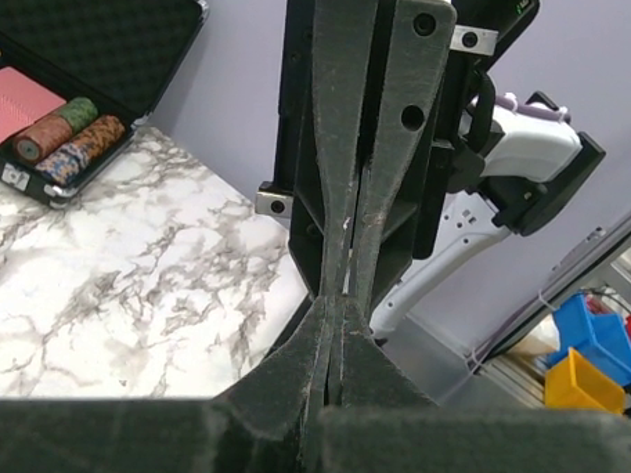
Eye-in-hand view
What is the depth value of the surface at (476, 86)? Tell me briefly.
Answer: Close to 30.3 cm.
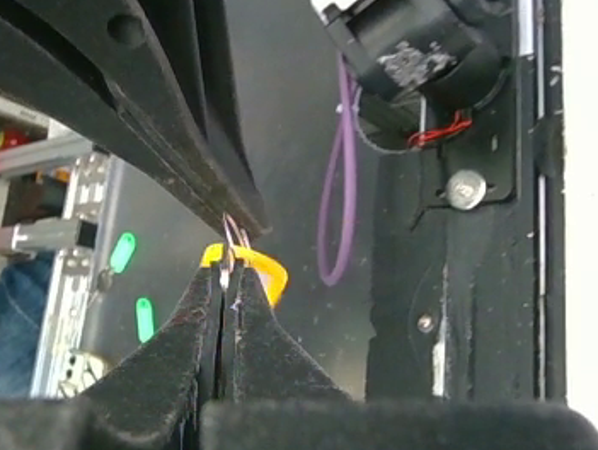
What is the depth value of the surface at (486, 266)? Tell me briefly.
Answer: Close to 47.6 cm.
